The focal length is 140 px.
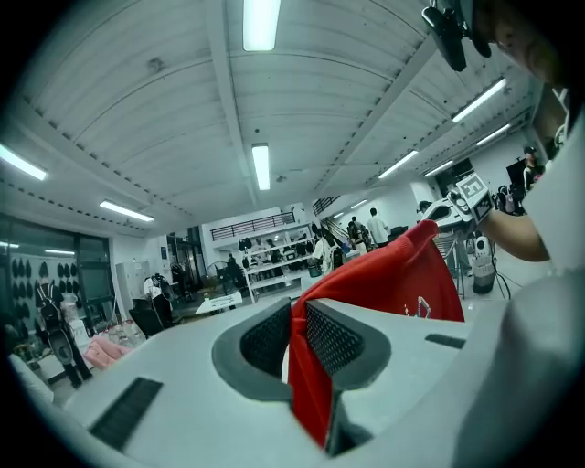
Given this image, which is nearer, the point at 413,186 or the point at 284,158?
the point at 284,158

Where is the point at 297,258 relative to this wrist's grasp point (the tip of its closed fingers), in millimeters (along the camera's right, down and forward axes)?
(54, 629, 3255)

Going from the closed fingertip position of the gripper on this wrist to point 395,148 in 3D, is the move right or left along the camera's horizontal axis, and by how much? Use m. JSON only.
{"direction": "right", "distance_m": 2.372}

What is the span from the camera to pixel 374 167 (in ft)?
11.397

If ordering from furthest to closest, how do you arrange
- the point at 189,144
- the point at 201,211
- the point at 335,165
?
the point at 201,211
the point at 335,165
the point at 189,144

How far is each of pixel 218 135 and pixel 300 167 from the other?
5.737ft

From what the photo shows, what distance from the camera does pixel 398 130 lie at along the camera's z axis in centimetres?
191.3

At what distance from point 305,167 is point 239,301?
110.55 inches

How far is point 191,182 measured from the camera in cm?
204.7

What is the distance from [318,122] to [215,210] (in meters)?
3.313

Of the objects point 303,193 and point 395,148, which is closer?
point 395,148

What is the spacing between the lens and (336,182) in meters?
4.012

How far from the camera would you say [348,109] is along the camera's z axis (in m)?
1.453

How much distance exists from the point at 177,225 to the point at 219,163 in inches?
110.20

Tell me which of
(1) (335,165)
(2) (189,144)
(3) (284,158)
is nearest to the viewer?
(2) (189,144)

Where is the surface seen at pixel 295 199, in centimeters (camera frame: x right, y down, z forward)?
(2.0, -97.0, 422.9)

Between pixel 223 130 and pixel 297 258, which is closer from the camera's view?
pixel 223 130

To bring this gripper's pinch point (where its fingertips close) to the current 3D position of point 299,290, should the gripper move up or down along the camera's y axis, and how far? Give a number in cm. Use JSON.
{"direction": "down", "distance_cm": 152.0}

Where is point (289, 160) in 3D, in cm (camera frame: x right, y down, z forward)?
(-10.7, -131.7, 240.9)

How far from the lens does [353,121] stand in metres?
1.693

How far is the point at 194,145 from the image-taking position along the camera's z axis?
1372mm

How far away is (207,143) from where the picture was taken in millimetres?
1429

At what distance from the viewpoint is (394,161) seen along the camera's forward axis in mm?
3202

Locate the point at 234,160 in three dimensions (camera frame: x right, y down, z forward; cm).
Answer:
(-96.2, -111.9, 194.8)

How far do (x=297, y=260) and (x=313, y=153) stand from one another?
237.5 centimetres

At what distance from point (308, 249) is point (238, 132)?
9.269ft

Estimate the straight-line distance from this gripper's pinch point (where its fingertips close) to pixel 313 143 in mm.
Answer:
2517
